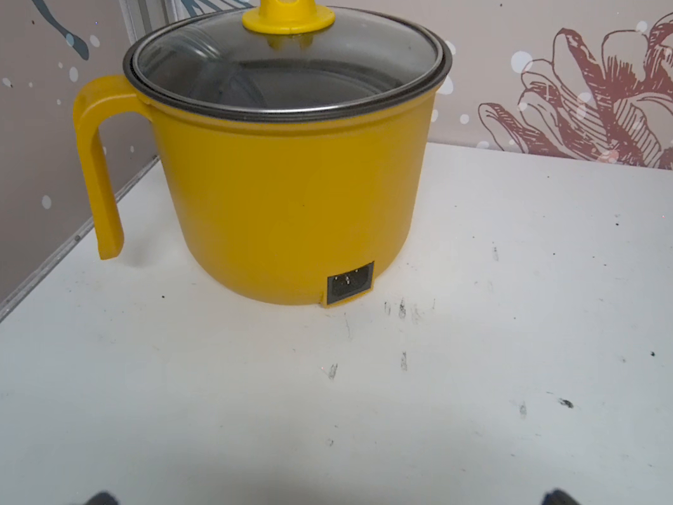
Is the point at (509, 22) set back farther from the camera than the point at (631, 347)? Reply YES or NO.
YES.
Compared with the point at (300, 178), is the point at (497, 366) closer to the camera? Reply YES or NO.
NO.
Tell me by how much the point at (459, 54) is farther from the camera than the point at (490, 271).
About 13.1 cm.
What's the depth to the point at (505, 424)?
About 21.0 cm.
